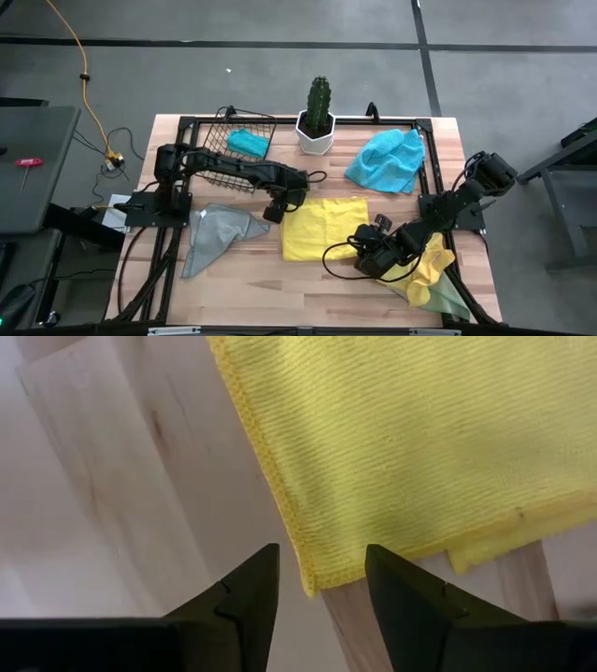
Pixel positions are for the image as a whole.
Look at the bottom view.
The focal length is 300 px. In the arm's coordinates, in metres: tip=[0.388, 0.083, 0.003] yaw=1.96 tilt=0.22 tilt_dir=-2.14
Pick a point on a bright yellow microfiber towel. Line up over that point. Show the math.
Bright yellow microfiber towel: at (410, 439)
Going straight down, the gripper lands at: (330, 547)
Error right in the image ≈ 0.030 m
Error up in the image ≈ 0.043 m
Image right, in the arm's axes = (cos(yaw), sin(yaw)) = (cos(1.96), sin(1.96)) = (-0.379, 0.925)
Image up, in the arm's axes = (-sin(yaw), cos(yaw)) = (-0.925, -0.379)
Move = error right · image right + error up · image up = 0.030 · (-0.379, 0.925) + 0.043 · (-0.925, -0.379) = (-0.051, 0.011) m
New position = tip + move = (0.388, 0.083) + (-0.051, 0.011) = (0.337, 0.094) m
Length of the move = √((-0.051)² + 0.011²) = 0.052 m
Lined up to begin with (within 0.02 m)? 0.052 ≥ 0.02, so no
